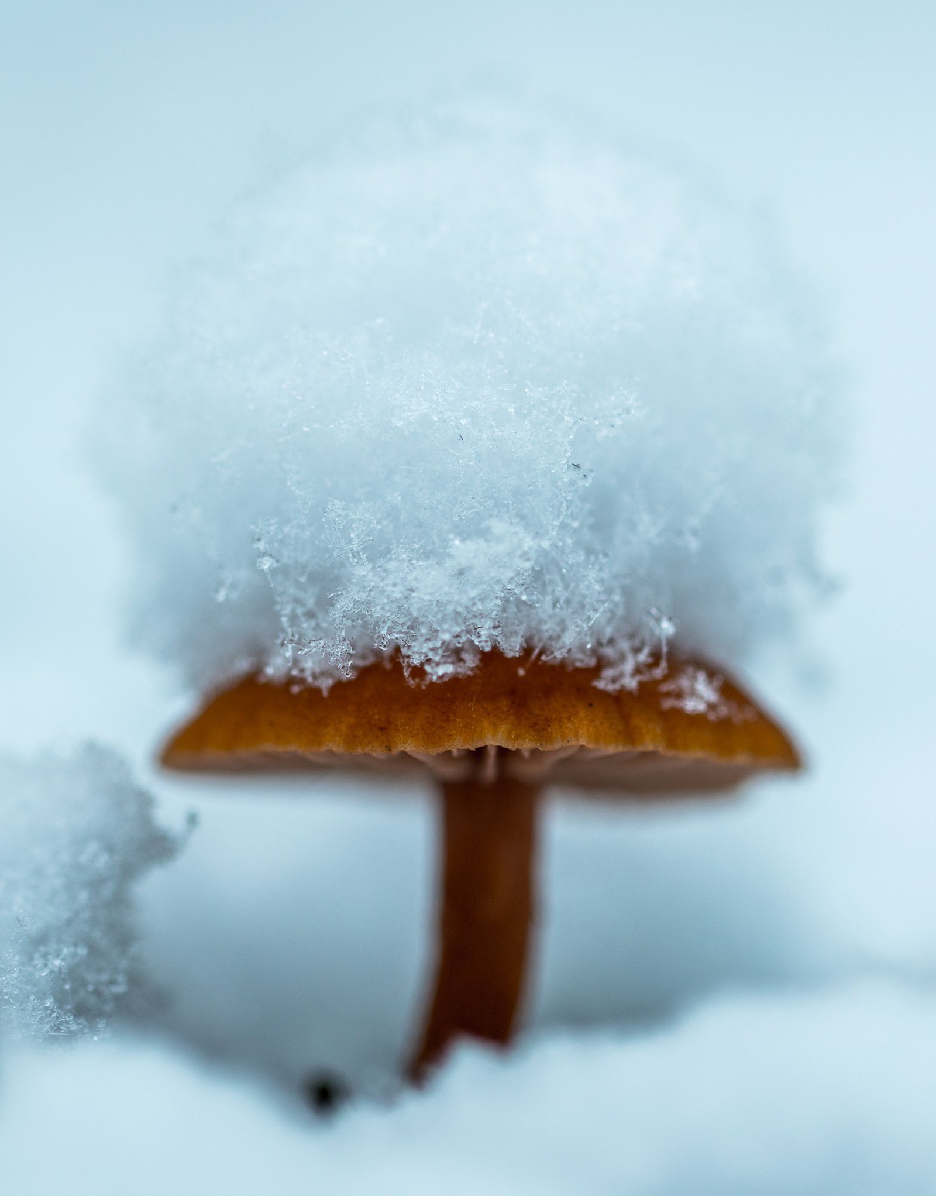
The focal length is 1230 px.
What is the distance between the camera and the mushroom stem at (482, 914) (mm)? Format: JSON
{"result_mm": 61}
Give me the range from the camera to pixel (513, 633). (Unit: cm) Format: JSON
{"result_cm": 4.6}
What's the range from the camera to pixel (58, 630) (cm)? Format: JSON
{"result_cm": 8.5}
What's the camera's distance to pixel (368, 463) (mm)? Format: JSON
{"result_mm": 45}
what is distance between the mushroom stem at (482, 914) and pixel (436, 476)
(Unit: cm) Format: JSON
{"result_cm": 2.6}
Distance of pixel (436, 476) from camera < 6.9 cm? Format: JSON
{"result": true}
